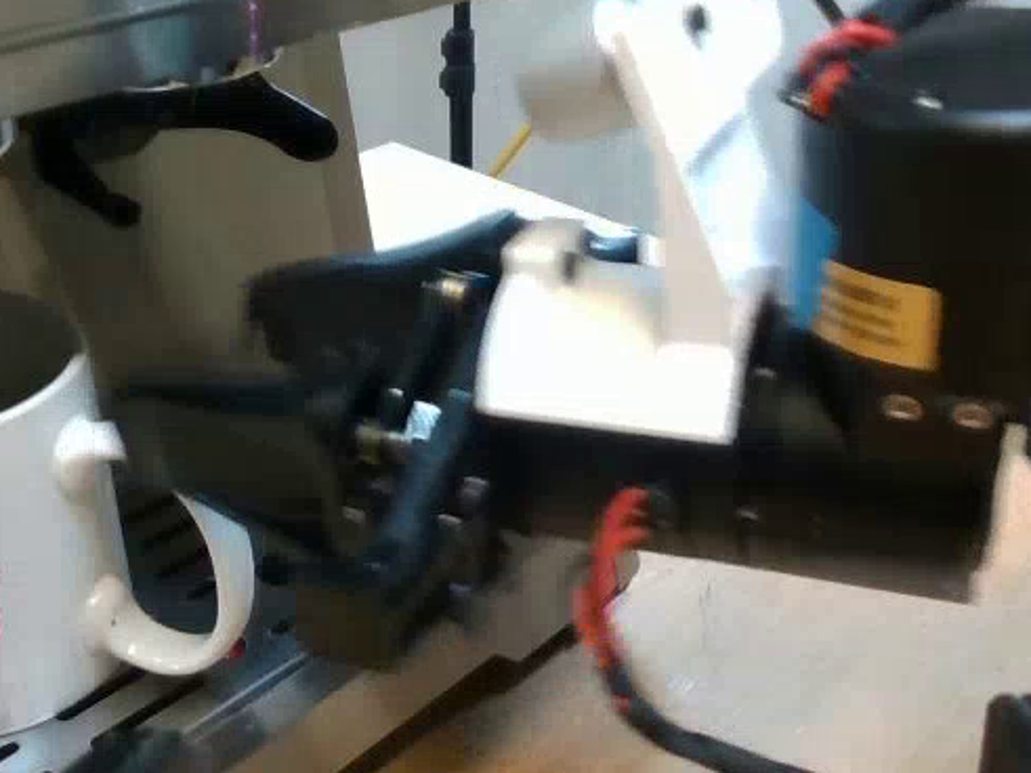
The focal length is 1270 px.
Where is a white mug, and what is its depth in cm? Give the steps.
Location: (15, 614)
Opposite edges: (64, 322), (64, 706)
Apparent size = 706 - 322 = 384 px
Actual size ≈ 10.2 cm
Depth = focal length * actual size / apparent size = 1270 * 10.2 / 384 = 33.7 cm
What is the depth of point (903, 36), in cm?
21.4
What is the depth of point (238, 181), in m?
0.426
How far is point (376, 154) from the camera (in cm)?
84.9
